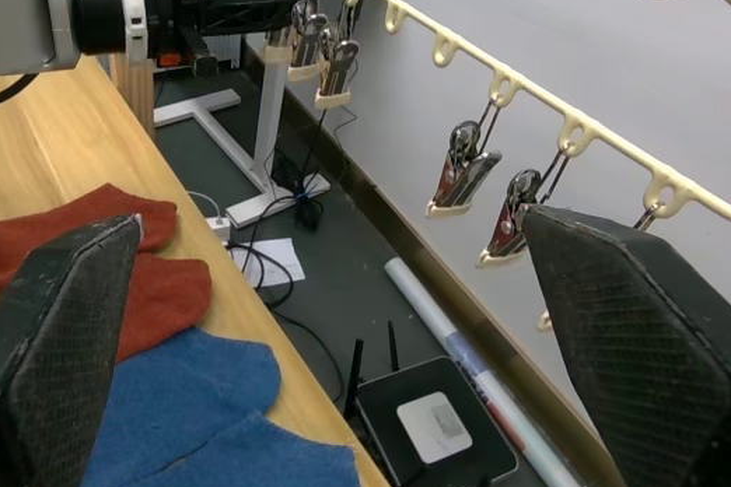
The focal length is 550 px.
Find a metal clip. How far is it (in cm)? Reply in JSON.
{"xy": [468, 167], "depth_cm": 31.1}
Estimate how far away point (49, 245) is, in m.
0.08
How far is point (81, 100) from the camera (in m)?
0.64
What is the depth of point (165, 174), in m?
0.56
